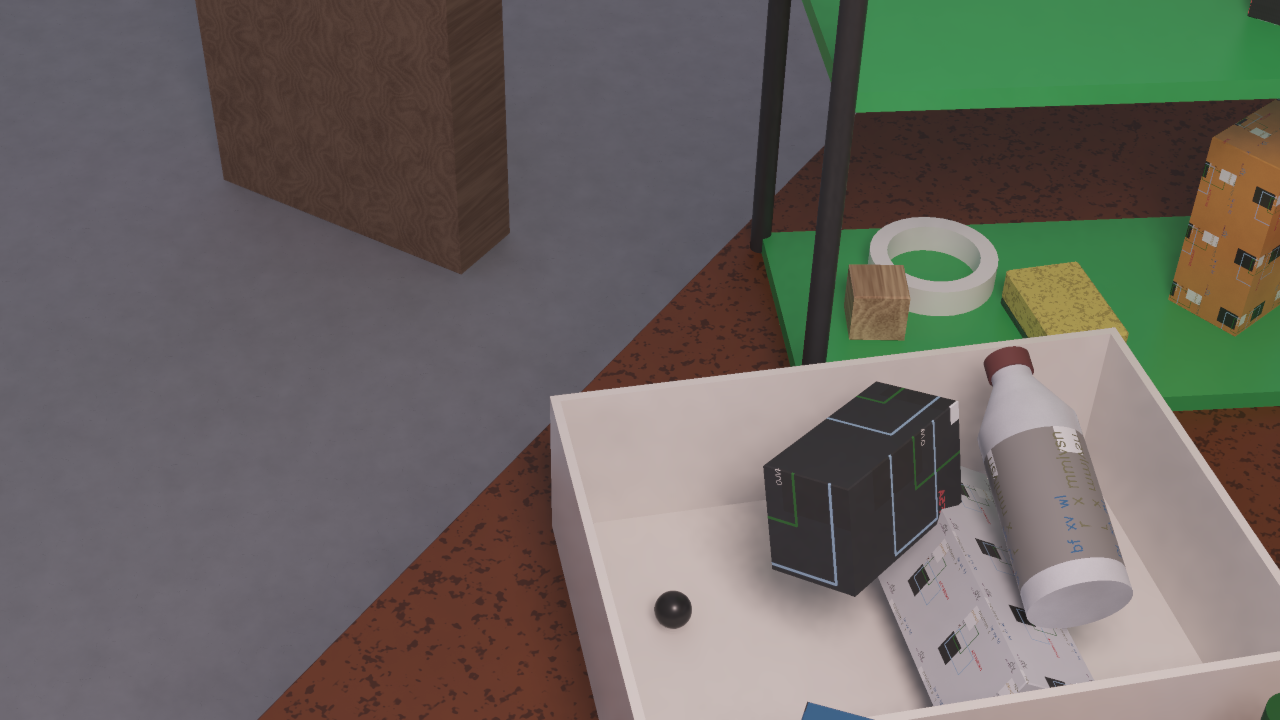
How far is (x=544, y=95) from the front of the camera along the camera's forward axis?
3.370 meters

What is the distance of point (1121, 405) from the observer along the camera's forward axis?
119.2cm

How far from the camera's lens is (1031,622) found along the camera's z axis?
1037mm

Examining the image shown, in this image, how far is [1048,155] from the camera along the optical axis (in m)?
1.592

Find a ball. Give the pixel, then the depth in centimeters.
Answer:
(673, 609), 111.7 centimeters

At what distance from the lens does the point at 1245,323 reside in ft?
4.479

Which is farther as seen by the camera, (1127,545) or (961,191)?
(961,191)

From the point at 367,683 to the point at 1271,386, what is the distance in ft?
2.359

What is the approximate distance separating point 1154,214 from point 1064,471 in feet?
1.828

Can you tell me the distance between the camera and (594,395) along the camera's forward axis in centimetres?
113.3

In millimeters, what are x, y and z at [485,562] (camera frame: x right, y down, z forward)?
(-106, 139, 1180)

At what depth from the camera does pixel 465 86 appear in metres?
2.713

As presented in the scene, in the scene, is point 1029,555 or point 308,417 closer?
point 1029,555

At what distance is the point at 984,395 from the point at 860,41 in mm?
280

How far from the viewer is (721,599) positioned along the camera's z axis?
115.4 cm

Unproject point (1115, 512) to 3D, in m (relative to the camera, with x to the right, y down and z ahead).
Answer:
(0.338, 0.108, 1.221)

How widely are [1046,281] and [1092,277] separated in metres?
0.082

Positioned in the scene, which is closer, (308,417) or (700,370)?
(700,370)
